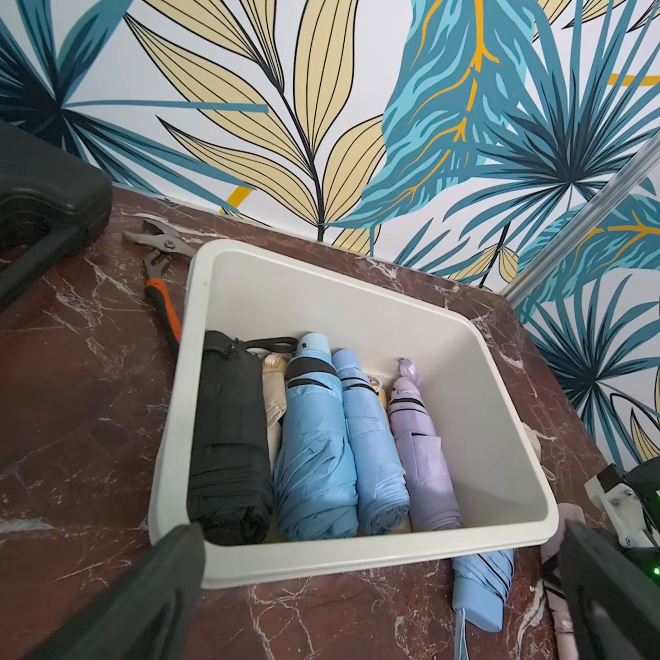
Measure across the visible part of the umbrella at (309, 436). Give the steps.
Real size ≈ 5.1 cm
Edge pixels: (282, 438), (347, 434)
Apparent size = √((347 - 282)² + (438 - 434)²) = 65 px
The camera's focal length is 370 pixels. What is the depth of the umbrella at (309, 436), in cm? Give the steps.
Depth = focal length · real size / apparent size = 370 · 5.1 / 65 = 29.0 cm
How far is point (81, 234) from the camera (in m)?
0.35
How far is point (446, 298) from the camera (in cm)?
74.7
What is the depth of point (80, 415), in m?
0.29
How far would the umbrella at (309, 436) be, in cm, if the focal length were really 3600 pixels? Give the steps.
Depth = focal length · real size / apparent size = 3600 · 5.1 / 65 = 282.5 cm
